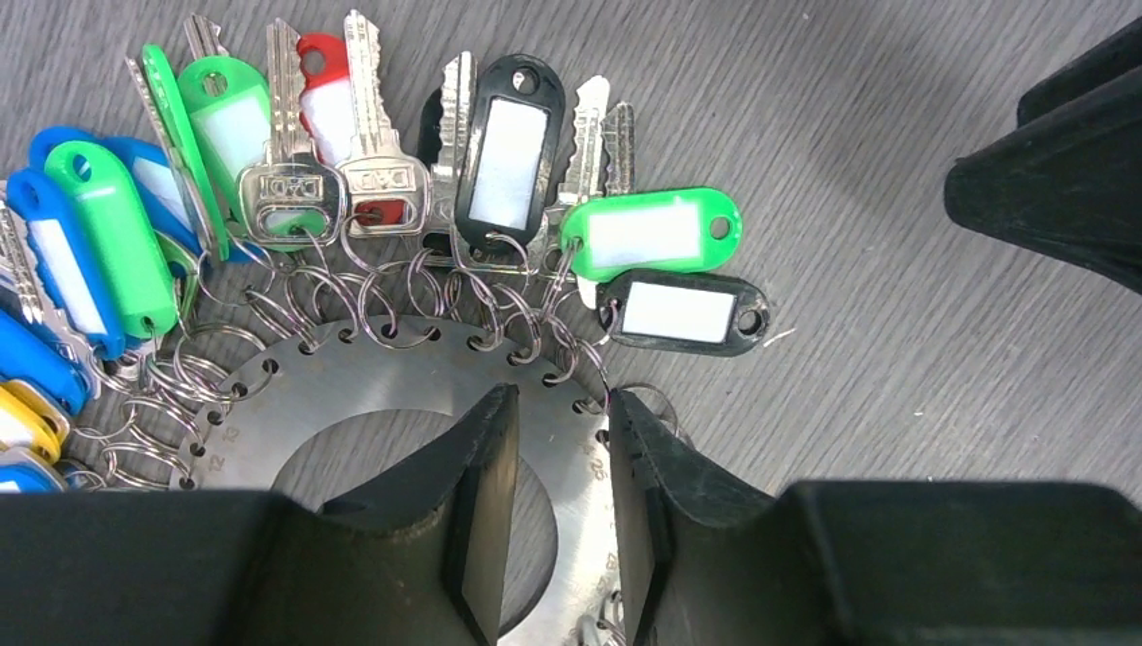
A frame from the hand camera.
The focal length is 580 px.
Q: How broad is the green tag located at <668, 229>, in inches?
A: It measures about 0.8 in.
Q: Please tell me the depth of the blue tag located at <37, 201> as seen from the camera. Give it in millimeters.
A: Close to 138 mm.
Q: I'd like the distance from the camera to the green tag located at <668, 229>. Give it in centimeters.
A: Around 15.0 cm.
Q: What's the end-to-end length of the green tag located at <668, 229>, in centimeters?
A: It's about 4.8 cm long.
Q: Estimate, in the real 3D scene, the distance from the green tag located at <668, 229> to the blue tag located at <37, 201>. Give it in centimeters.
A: That's roughly 15.4 cm.
